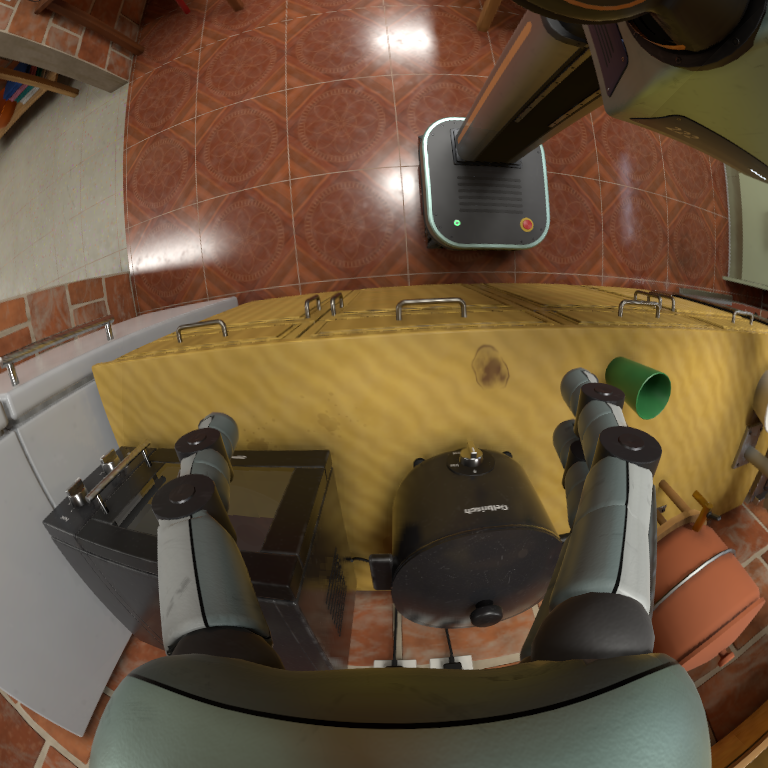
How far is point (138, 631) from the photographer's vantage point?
395 mm

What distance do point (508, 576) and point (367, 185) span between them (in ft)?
4.22

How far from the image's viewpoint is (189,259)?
4.048 feet

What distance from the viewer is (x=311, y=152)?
1.07 meters

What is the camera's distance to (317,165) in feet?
3.59

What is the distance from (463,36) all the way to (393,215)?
0.94 meters

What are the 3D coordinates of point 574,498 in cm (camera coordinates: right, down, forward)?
(5.9, 3.5, 8.7)

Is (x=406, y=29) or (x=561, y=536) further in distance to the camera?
(x=406, y=29)

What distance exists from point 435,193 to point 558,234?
61.2cm

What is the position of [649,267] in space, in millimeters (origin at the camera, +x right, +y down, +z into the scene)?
(1261, -553, 1164)

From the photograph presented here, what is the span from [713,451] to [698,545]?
1.147 ft

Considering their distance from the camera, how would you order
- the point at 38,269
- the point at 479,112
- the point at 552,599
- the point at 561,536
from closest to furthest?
the point at 552,599 < the point at 561,536 < the point at 479,112 < the point at 38,269

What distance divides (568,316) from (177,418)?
2.380 feet

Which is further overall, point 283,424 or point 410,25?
point 410,25

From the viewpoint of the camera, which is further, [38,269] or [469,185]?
[38,269]

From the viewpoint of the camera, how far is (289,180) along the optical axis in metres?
1.12

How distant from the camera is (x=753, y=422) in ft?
1.60

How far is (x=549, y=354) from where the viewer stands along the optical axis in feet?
1.49

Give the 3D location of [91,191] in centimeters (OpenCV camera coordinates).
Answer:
(-155.4, -102.3, 106.9)

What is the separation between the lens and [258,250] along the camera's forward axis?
4.017 feet

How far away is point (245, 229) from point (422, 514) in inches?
50.56

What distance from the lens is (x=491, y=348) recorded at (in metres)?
0.45

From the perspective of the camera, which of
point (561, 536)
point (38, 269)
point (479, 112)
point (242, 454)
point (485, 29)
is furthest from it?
point (38, 269)
